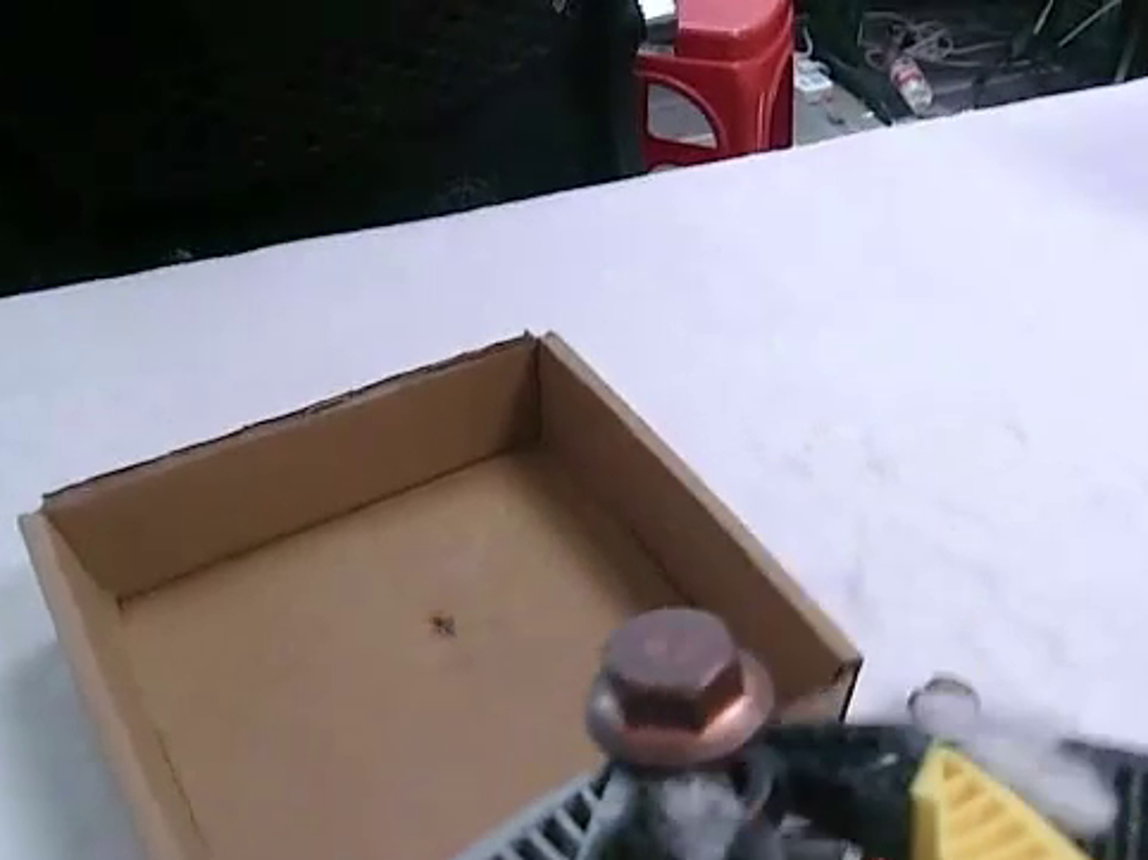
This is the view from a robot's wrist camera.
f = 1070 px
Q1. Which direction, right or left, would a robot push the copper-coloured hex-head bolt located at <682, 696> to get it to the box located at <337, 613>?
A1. left

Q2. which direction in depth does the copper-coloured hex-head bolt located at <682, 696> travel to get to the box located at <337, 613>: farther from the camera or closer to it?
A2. farther

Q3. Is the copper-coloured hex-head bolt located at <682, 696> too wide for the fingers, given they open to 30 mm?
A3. no

